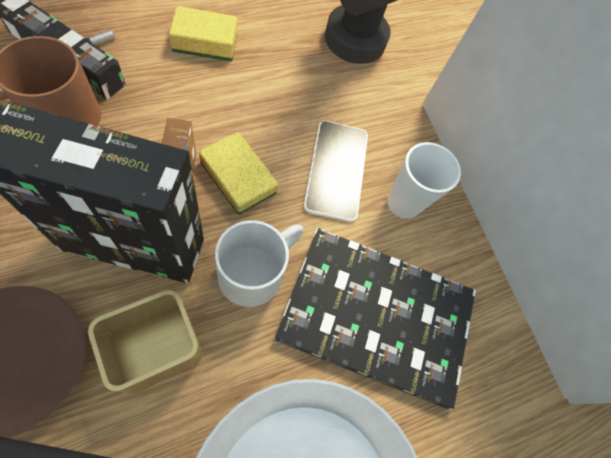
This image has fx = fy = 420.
what depth is the cup at 429,173 at
Answer in a sentence.
Answer:
The range from the camera to the cup at 429,173 is 567 mm.
The box at 101,191 or the mug at 253,261, which one's closer? Answer in a sentence.
Answer:
Of the mug at 253,261 and the box at 101,191, the lower depth value goes to the box.
Depth reading at pixel 56,288? Answer in a sentence.
Answer:
The distance from the camera to pixel 56,288 is 486 mm.
Compared to the bin at 144,343, how much farther from the lens is pixel 260,99? Answer in a sentence.
Answer:
The extra depth of pixel 260,99 over the bin at 144,343 is 163 mm.
Does pixel 547,289 fall at a range of less than 300 mm from the camera?
Answer:
no
Pixel 587,220 or pixel 555,353, which one's closer? Answer in a sentence.
Answer:
Comparing how far pixel 555,353 and pixel 587,220 are from the camera, the nearer is pixel 587,220.
The cup at 429,173 to the box at 101,191, how far? Answer in a sentence.
Answer:
The 3D distance between the cup at 429,173 and the box at 101,191 comes to 406 mm.
